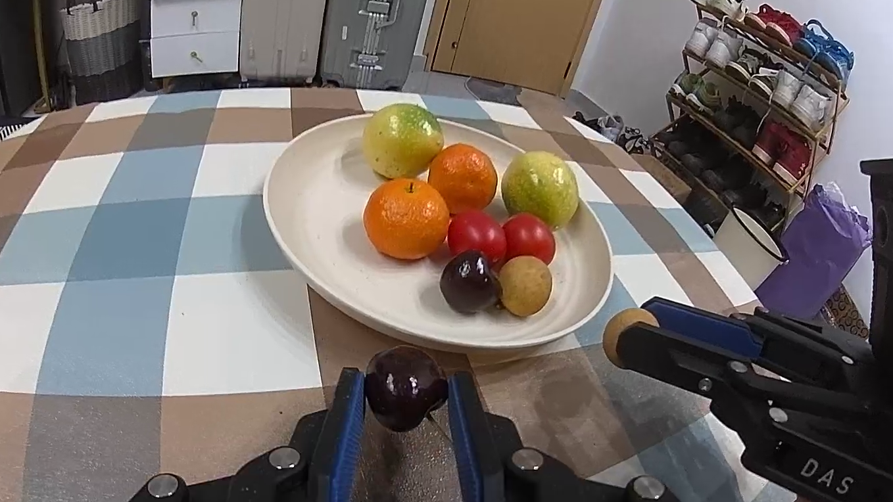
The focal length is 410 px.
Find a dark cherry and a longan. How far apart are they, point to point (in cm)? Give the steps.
Dark cherry: at (467, 282), depth: about 22.1 cm
Longan: at (525, 285), depth: about 22.5 cm
Difference in the image plane: about 3.4 cm
Depth difference = 22.5 - 22.1 = 0.4 cm
Straight-line distance = sqrt(difference in the image plane^2 + depth difference^2) = sqrt(3.4^2 + 0.4^2) = 3.4 cm
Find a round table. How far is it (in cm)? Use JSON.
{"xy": [89, 272], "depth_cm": 19.9}
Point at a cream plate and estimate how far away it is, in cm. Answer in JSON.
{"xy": [312, 232], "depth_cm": 25.5}
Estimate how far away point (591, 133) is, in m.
0.549
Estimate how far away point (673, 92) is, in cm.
151.3
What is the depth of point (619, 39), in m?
2.190
